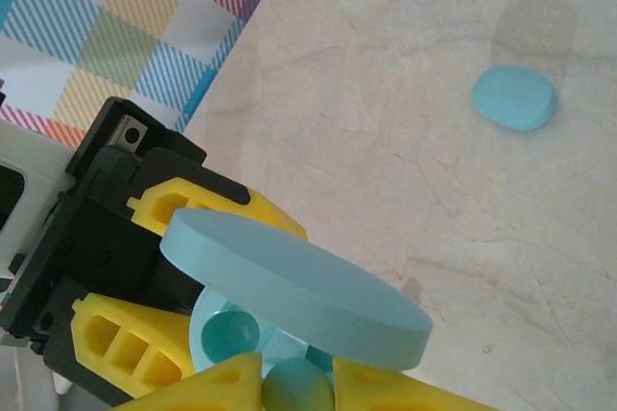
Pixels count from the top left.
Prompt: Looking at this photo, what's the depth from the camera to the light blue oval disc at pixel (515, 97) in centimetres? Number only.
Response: 31.0

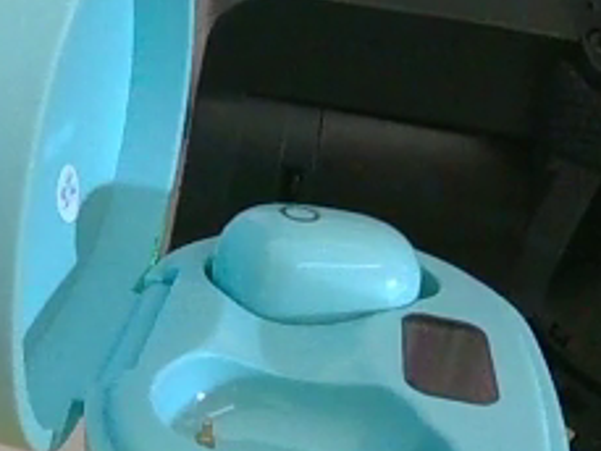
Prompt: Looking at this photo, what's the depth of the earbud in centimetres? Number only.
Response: 9.7

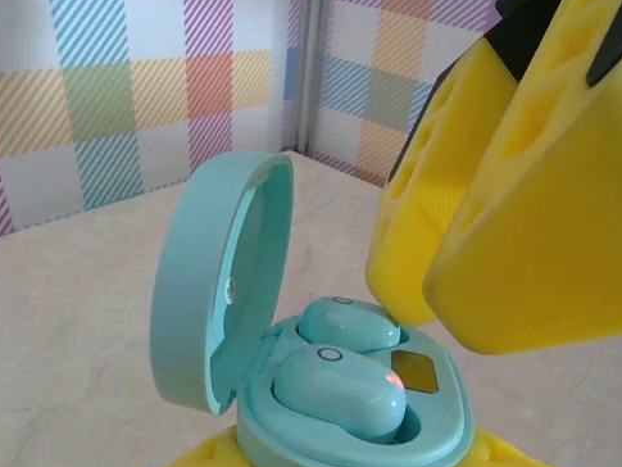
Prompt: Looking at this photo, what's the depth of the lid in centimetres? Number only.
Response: 6.3

